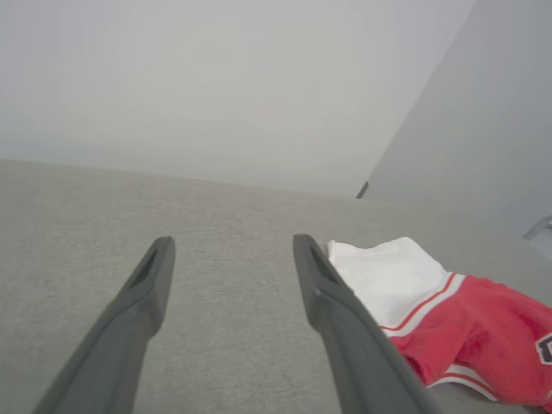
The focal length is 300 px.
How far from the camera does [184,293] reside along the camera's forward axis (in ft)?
0.79

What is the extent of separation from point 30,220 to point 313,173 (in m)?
0.58

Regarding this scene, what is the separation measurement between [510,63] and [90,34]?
91.0 centimetres

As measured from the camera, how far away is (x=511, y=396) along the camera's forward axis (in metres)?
0.24

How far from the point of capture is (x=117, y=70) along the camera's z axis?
1.423 feet

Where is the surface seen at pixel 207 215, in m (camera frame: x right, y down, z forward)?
(-0.077, 0.009, 0.324)

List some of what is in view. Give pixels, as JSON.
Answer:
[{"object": "garment", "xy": [465, 318]}]

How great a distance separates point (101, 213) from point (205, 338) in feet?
0.56

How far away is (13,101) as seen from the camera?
407mm

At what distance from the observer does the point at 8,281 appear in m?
0.20

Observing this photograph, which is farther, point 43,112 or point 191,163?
point 191,163

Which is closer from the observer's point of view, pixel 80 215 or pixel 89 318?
pixel 89 318

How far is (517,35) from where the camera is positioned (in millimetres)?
696

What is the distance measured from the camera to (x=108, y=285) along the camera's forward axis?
22.5cm

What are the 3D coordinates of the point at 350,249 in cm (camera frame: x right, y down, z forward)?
(7.9, 4.5, 33.5)

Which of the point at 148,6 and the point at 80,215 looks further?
the point at 148,6

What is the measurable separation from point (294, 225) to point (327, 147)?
0.38 metres

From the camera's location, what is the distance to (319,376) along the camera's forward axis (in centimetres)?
22.3
